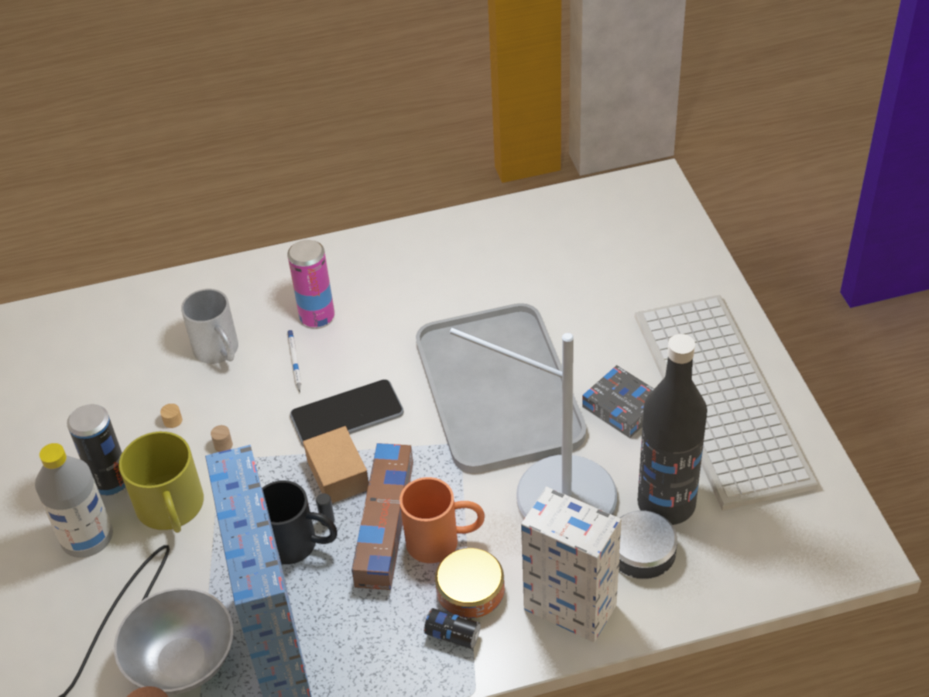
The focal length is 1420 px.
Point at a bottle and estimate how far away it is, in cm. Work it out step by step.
Position in the image: (673, 438)
Opposite edges: (643, 425), (704, 432)
Apparent size = sqrt((704 - 643)**2 + (432 - 425)**2) = 61 px
Real size ~ 7.3 cm
Depth = focal length * real size / apparent size = 1420 * 7.3 / 61 = 169.9 cm
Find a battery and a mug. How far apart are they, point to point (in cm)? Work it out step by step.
Battery: at (452, 628), depth ~ 169.3 cm
Mug: at (297, 530), depth ~ 176.0 cm
Difference across the image ~ 22.1 cm
Depth difference = 176.0 - 169.3 = 6.7 cm
Total distance = sqrt(difference across the image**2 + depth difference**2) = sqrt(22.1**2 + 6.7**2) = 23.1 cm
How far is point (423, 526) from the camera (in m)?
1.74
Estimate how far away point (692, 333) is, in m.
2.02
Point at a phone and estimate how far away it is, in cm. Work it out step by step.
Position in the image: (348, 410)
Opposite edges: (296, 429), (397, 396)
Apparent size = sqrt((397 - 296)**2 + (429 - 396)**2) = 106 px
Real size ~ 14.7 cm
Depth = focal length * real size / apparent size = 1420 * 14.7 / 106 = 196.9 cm
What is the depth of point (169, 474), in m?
1.91
